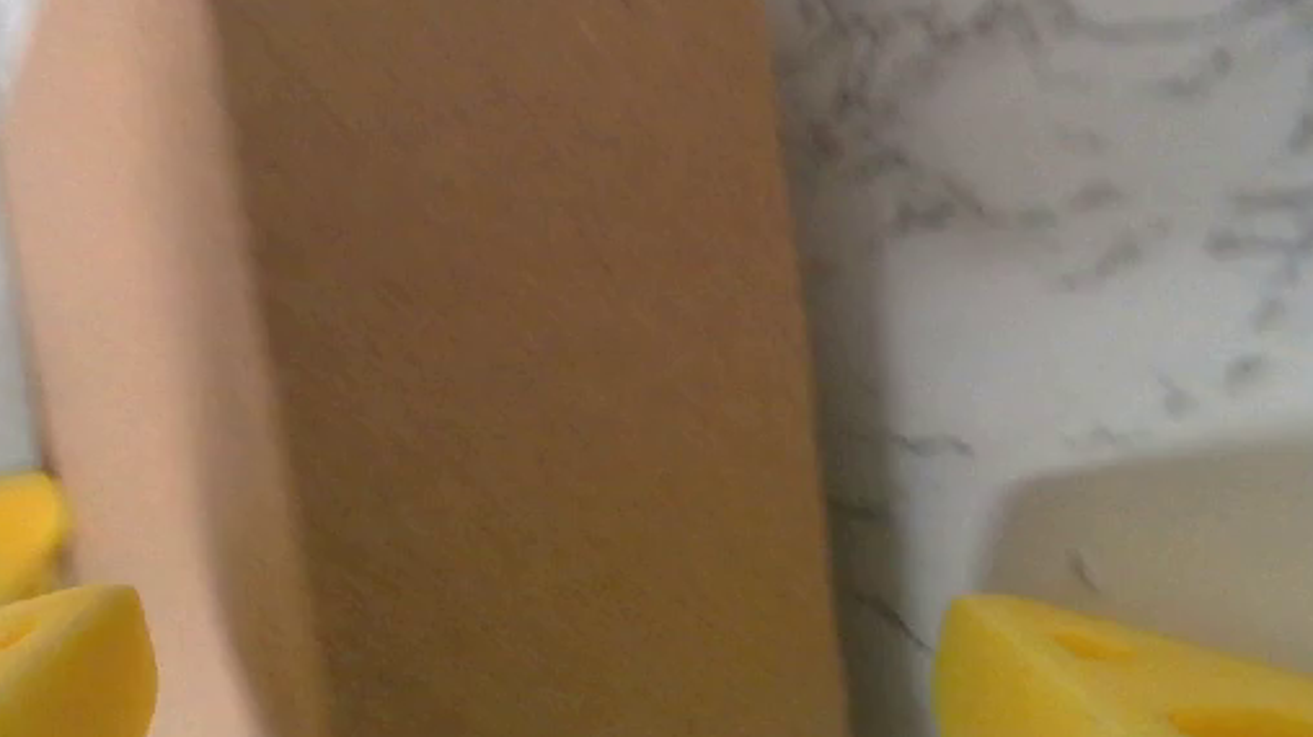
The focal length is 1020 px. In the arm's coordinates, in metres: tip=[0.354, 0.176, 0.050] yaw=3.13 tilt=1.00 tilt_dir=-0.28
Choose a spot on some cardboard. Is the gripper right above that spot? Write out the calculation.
Cardboard: pixel (391, 153)
Where the gripper would land: (833, 529)
Offset right in the image ~ 0.004 m
Offset up in the image ~ 0.046 m
Image right, in the arm's axes = (cos(yaw), sin(yaw)) = (cos(3.13), sin(3.13)) = (-1.000, 0.012)
Image up, in the arm's axes = (-sin(yaw), cos(yaw)) = (-0.012, -1.000)
Move = offset right * image right + offset up * image up = 0.004 * (-1.000, 0.012) + 0.046 * (-0.012, -1.000) = (-0.005, -0.046) m
Goal = tip + move = (0.354, 0.176) + (-0.005, -0.046) = (0.349, 0.130) m
Length of the move = sqrt((-0.005)**2 + (-0.046)**2) = 0.046 m
Lined up (within 0.02 m)? 0.046 >= 0.02, so no
